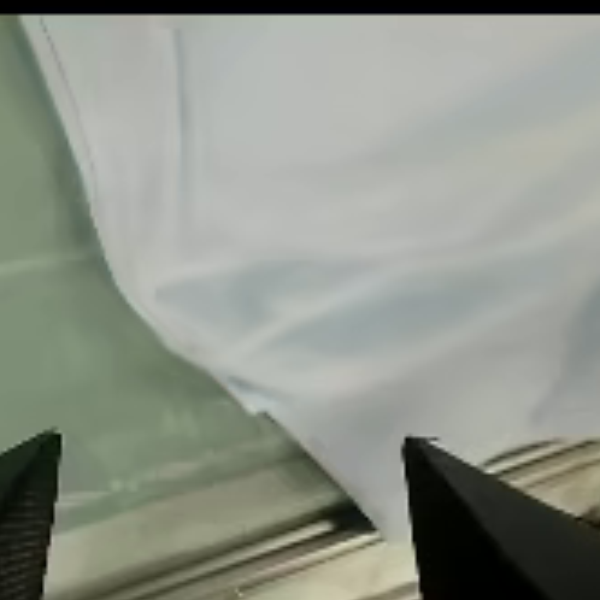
> How far does point x=189, y=52 lie from the point of view of this shot?
Around 200 millimeters.
> What's the depth to point x=272, y=236?
It's about 253 millimeters away.
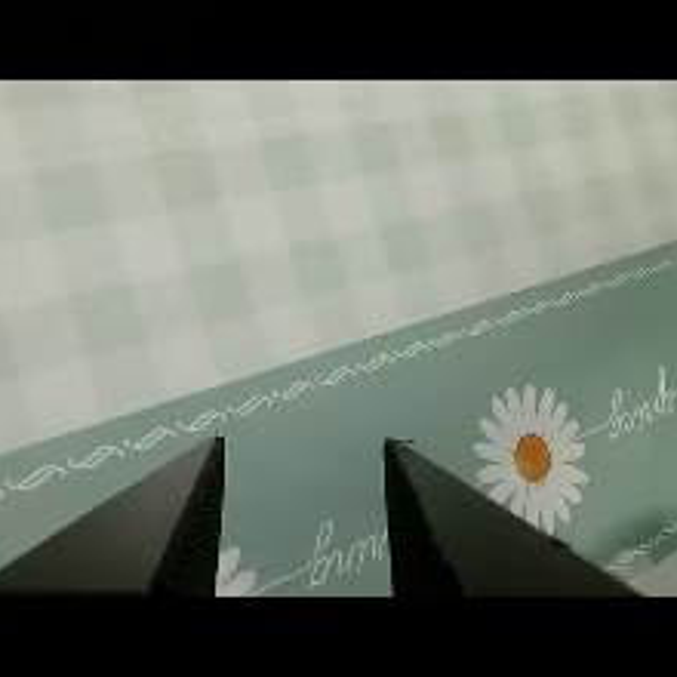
> How far does point x=41, y=155 lie from the point of view of this shot?
Around 438 millimeters.
> What's the depth to point x=570, y=260?
It's about 656 millimeters away.
